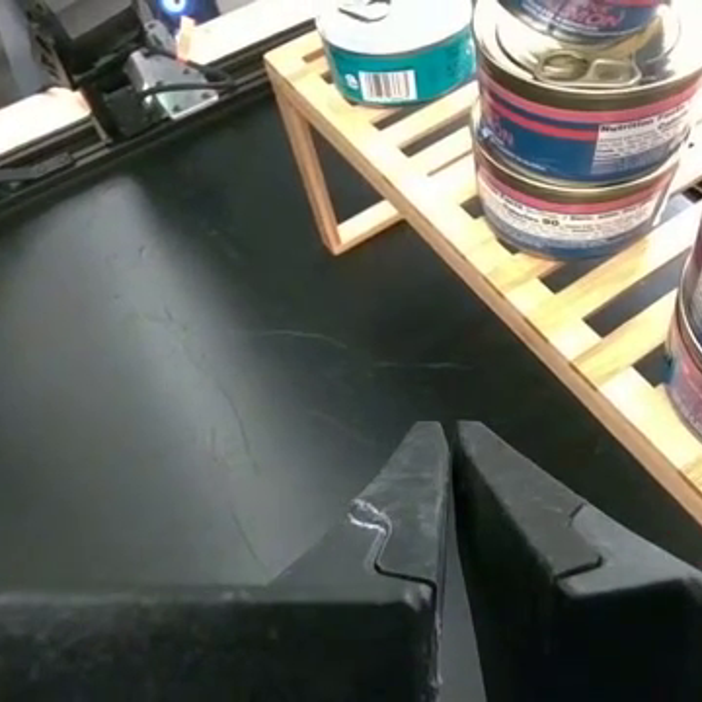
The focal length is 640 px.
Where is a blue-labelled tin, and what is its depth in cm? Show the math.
Location: (585, 108)
Opposite edges: (481, 94), (695, 92)
Size in pixels = sqrt((695 - 481)**2 + (94 - 92)**2) = 214 px
Actual size ~ 7.0 cm
Depth = focal length * actual size / size in pixels = 640 * 7.0 / 214 = 20.9 cm
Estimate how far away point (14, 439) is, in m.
0.45
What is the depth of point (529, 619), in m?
0.07
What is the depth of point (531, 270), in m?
0.26
